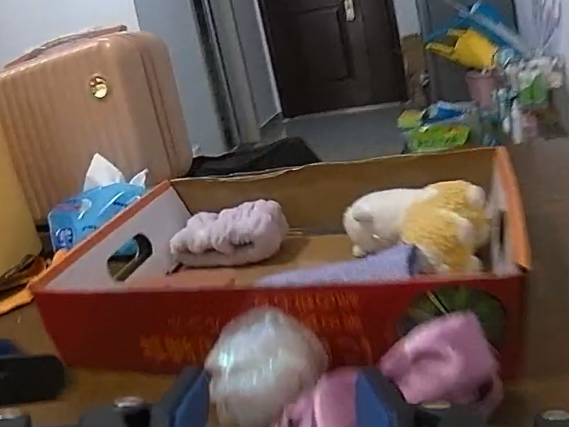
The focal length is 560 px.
Versus the open red cardboard box at (108, 327), is the shiny white soft ball further right or further left in the image?
A: right B: left
A
Which way, left or right, should the pink satin bow be dragged across the image to reach the shiny white soft ball?
A: left B: right
A
With respect to the camera, is the open red cardboard box at (108, 327) moved farther or closer when it's brought to the pink satin bow?
A: closer B: farther
A
Is the width of the shiny white soft ball larger than 30 mm?
A: Yes B: No
A
